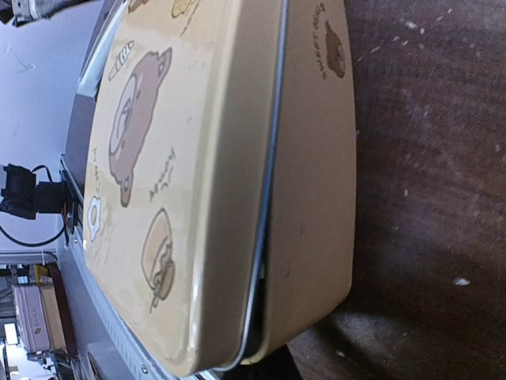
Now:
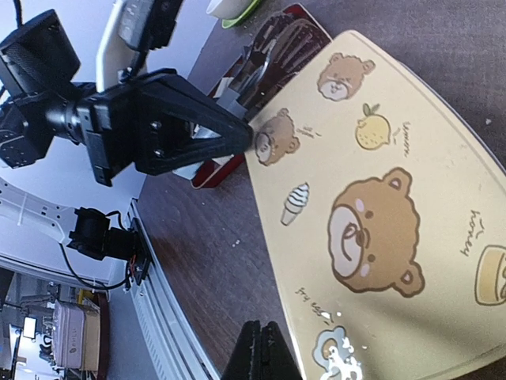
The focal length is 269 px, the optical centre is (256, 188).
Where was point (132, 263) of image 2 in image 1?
[64, 213]
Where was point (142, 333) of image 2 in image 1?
[85, 284]
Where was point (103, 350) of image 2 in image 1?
[65, 321]
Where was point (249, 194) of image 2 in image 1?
hidden
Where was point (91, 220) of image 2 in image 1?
[18, 176]
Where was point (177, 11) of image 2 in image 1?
out of view
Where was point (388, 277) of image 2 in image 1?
moved
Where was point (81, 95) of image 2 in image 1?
out of view
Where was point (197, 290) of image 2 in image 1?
hidden
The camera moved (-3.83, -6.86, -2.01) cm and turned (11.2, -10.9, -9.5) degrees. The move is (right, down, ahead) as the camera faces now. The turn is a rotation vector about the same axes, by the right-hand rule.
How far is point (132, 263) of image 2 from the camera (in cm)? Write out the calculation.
Same point in image 1: (64, 213)
Lens distortion: too large to triangulate
Depth: about 48.3 cm
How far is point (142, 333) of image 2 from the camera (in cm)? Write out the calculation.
Same point in image 1: (85, 284)
Lens distortion: too large to triangulate
Depth: about 38.9 cm
